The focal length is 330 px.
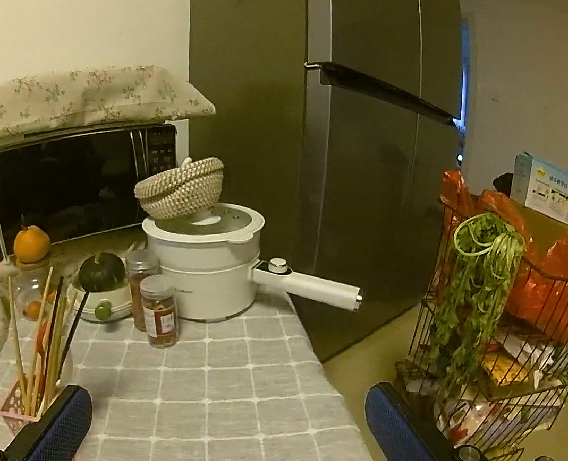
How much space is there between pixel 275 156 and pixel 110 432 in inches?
25.76

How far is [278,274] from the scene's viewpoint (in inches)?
22.76

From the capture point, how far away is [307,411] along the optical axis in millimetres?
410

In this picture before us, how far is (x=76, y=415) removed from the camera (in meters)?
0.076

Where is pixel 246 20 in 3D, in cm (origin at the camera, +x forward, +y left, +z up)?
(73.6, 7.0, 56.5)

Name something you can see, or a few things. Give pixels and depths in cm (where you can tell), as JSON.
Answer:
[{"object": "bare cloth", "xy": [229, 440], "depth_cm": 34.9}, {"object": "white electric pot", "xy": [213, 265], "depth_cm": 54.2}, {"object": "wire rack", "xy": [510, 339]}, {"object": "woven basket", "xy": [181, 185], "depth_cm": 54.1}, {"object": "holder", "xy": [19, 406], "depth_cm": 25.4}]

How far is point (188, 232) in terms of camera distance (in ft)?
1.851

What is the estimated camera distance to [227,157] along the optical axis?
918mm

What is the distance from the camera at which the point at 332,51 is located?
0.583m

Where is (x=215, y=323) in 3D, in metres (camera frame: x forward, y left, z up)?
(0.586, 0.127, -0.175)

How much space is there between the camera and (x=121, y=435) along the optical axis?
0.324 m

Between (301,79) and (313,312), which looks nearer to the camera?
(301,79)

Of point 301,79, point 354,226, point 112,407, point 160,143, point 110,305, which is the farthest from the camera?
point 354,226

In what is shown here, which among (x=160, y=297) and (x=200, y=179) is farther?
(x=200, y=179)

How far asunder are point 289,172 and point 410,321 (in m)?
0.858

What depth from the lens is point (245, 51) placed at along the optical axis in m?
0.768

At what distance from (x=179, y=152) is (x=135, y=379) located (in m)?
0.824

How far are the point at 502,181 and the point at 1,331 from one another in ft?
5.103
